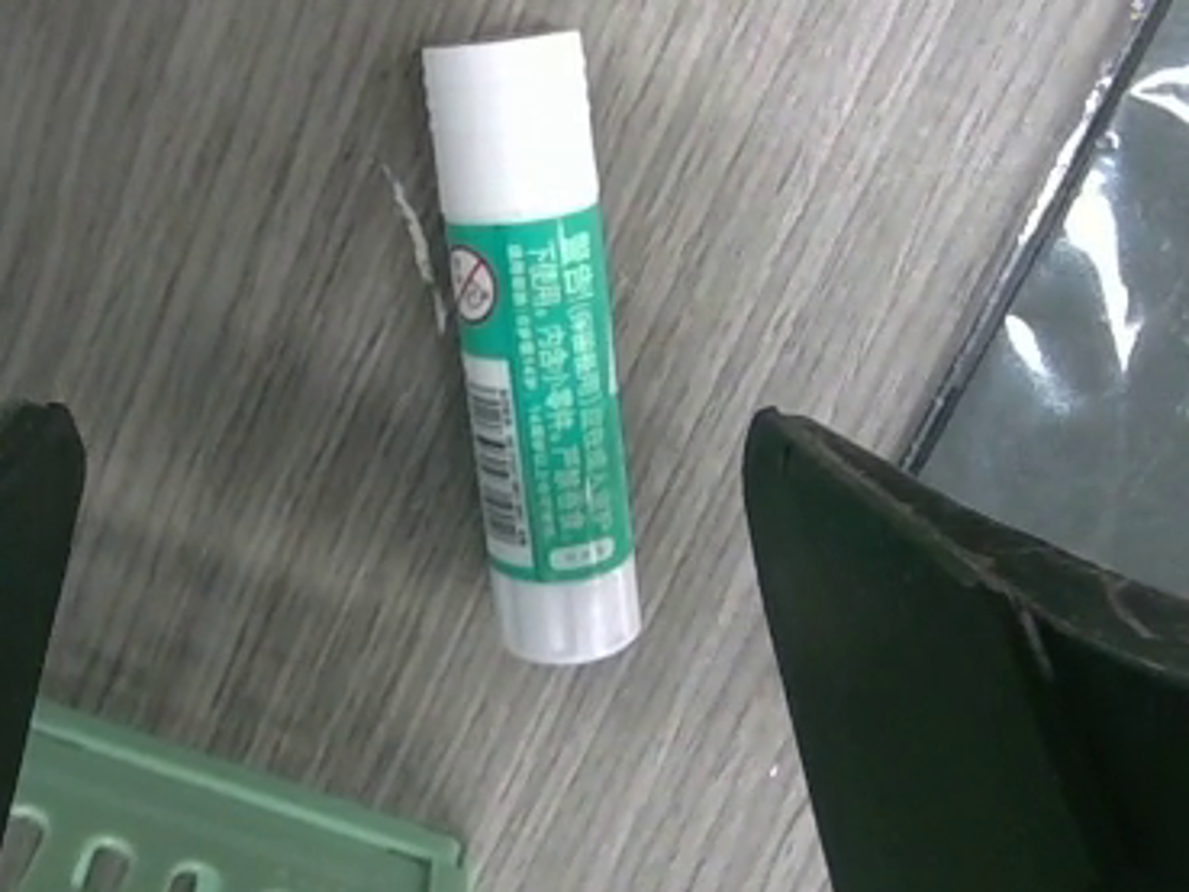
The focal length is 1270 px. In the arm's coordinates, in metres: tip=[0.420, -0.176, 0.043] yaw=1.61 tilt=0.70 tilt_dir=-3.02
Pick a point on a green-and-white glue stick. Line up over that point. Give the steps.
Green-and-white glue stick: pixel (533, 346)
Spot straight below the gripper: (424, 380)
Offset right in the image ≈ 0.014 m
Offset up in the image ≈ 0.009 m
Image right, in the arm's axes = (cos(yaw), sin(yaw)) = (cos(1.61), sin(1.61)) = (-0.039, 0.999)
Image up, in the arm's axes = (-sin(yaw), cos(yaw)) = (-0.999, -0.039)
Move = offset right * image right + offset up * image up = 0.014 * (-0.039, 0.999) + 0.009 * (-0.999, -0.039) = (-0.010, 0.014) m
Goal = tip + move = (0.420, -0.176) + (-0.010, 0.014) = (0.410, -0.162) m
Distance to move = sqrt((-0.010)^2 + 0.014^2) = 0.017 m
Lined up before moving (within 0.02 m)? 0.017 < 0.02, so yes
